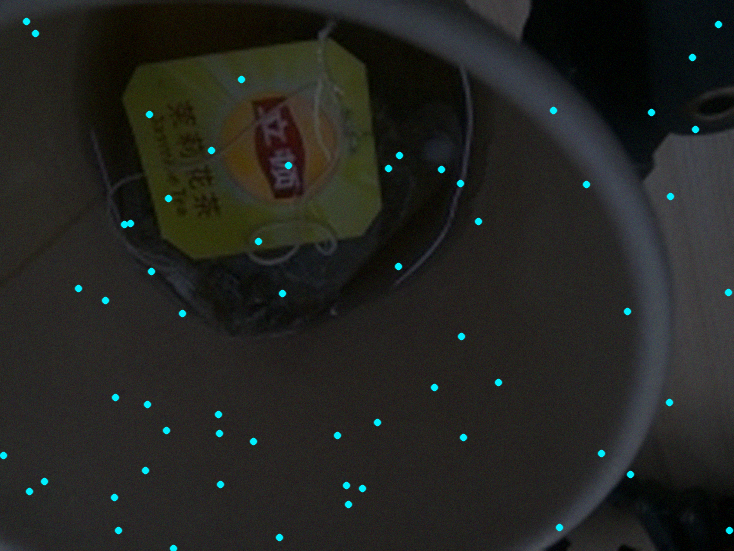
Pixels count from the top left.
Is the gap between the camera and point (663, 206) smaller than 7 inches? No
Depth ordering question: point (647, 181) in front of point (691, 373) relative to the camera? Yes
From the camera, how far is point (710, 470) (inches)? Approx. 15.6 inches
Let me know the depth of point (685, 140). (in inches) Approx. 10.0 inches
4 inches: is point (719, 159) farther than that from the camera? Yes
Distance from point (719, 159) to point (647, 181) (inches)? Approx. 1.1 inches
